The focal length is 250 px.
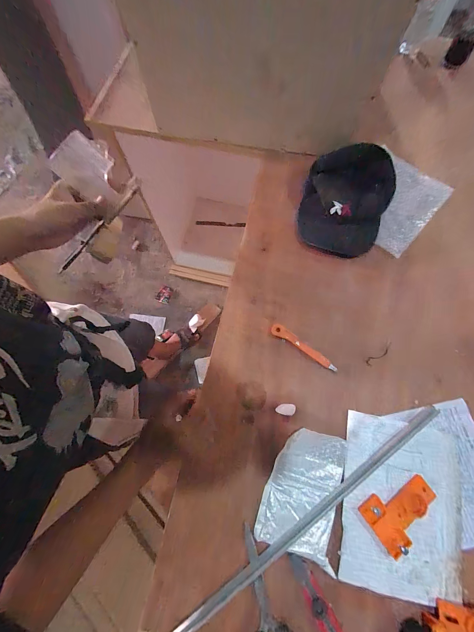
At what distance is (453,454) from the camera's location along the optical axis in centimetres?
43.6

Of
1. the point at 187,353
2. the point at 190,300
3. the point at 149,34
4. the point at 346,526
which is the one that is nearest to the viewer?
the point at 346,526

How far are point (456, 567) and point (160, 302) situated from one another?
1.487m

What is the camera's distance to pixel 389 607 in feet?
1.241

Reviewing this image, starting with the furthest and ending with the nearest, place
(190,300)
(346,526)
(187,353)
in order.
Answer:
1. (190,300)
2. (187,353)
3. (346,526)

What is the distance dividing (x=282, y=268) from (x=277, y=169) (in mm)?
286

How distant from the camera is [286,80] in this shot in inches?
17.36

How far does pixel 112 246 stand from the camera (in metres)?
1.592

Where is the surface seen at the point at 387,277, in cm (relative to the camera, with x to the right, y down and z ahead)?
(31.8, -8.2, 53.3)

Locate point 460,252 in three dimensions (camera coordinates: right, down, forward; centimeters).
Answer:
(52.1, -14.7, 58.6)

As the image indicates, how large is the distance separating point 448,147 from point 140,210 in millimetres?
1573

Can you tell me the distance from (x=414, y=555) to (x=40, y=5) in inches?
57.30

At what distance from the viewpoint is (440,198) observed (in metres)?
0.587

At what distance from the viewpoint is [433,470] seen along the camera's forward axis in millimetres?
420

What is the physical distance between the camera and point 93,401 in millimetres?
390

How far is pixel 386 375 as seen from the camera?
47.6cm

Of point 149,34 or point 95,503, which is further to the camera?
point 149,34

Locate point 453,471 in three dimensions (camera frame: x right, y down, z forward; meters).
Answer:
(0.364, 0.262, 0.424)

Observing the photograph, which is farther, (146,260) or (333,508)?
(146,260)

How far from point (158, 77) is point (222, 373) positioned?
790 millimetres

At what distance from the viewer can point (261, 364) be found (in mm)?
484

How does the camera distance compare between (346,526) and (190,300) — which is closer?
(346,526)

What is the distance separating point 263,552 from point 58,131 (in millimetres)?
1346
